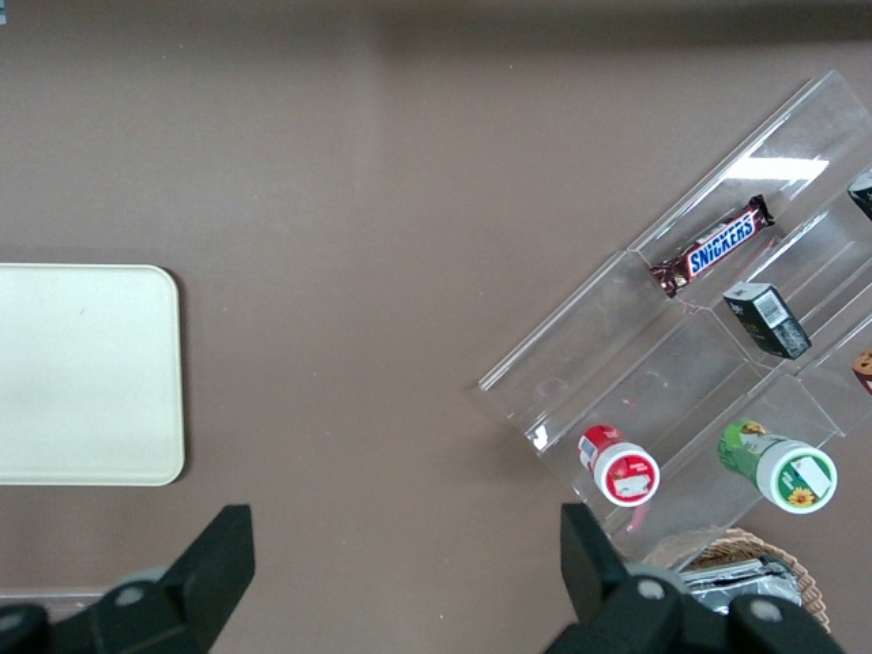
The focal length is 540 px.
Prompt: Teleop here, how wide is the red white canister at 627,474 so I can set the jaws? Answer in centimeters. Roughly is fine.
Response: 5 centimeters.

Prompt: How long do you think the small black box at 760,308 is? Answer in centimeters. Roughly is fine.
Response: 8 centimeters.

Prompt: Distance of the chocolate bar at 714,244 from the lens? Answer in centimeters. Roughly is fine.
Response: 55 centimeters.

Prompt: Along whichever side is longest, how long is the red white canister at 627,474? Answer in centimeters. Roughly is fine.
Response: 8 centimeters.

